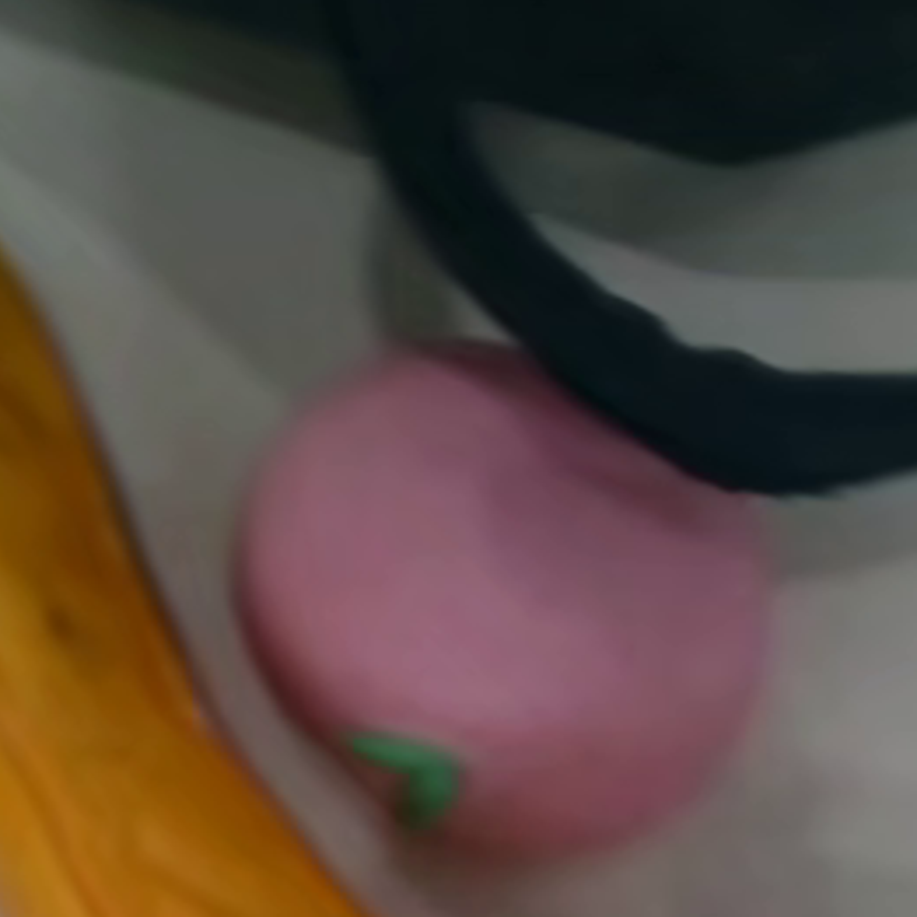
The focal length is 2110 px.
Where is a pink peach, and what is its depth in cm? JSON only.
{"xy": [498, 596], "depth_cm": 28.5}
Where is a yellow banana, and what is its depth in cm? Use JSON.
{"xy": [85, 824], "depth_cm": 28.2}
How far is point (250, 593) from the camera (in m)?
0.307
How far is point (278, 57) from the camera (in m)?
0.347
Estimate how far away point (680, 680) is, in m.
0.289
